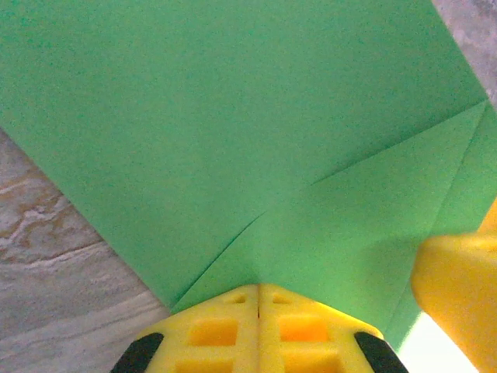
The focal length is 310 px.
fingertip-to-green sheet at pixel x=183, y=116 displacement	0.017 metres left, 0.056 metres up, 0.001 metres back.
